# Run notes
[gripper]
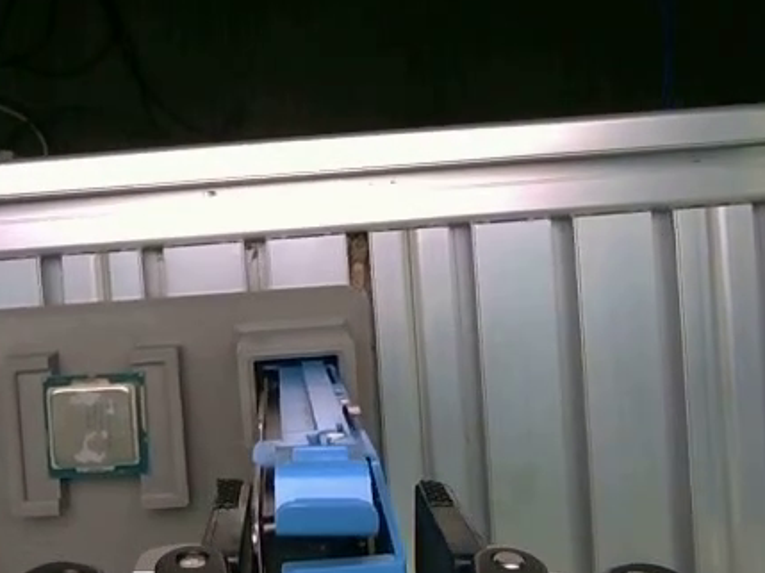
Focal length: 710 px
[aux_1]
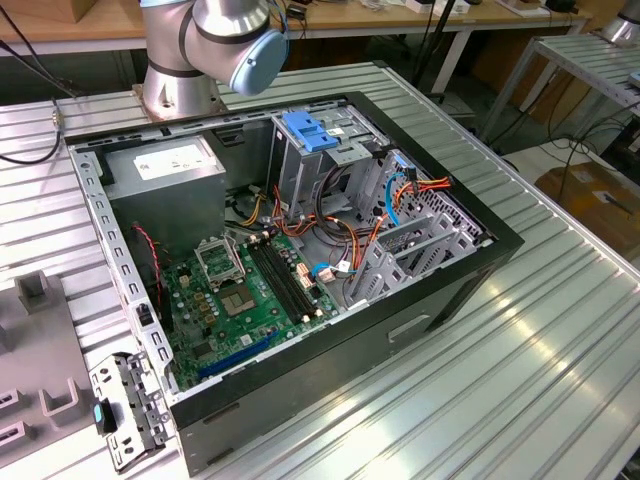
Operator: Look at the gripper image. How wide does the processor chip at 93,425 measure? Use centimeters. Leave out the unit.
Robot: 3.6
